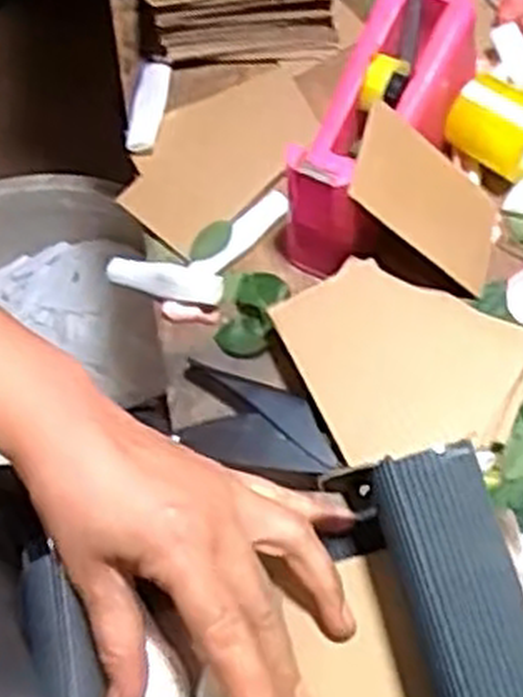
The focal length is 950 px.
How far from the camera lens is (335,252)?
66.4 centimetres

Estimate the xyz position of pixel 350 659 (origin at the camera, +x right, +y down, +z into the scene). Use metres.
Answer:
(0.043, 0.146, 0.462)

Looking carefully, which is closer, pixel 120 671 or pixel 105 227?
pixel 120 671

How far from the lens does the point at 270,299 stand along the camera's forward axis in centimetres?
66.9

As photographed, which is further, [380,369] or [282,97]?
[282,97]

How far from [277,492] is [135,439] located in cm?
7.6

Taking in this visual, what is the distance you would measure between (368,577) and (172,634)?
0.323 feet

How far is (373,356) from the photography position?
0.624 metres

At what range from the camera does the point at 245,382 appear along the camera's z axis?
2.095 ft

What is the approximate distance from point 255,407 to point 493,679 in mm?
275

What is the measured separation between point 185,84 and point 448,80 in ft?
0.718

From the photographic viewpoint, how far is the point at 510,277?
659mm

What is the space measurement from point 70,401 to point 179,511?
7.5 cm

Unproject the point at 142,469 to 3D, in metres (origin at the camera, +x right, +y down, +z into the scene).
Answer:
(-0.053, 0.054, 0.440)

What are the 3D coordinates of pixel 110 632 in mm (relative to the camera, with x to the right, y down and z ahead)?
(-65, 123, 435)

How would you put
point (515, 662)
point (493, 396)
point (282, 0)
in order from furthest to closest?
point (282, 0) → point (493, 396) → point (515, 662)

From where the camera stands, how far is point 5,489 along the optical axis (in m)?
0.606

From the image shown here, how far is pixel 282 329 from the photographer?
636 millimetres

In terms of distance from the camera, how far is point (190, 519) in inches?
16.74

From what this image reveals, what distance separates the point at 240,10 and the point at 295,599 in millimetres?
468

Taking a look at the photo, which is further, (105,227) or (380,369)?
(105,227)

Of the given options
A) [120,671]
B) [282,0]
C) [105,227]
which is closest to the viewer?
[120,671]

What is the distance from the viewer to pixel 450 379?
2.003 ft
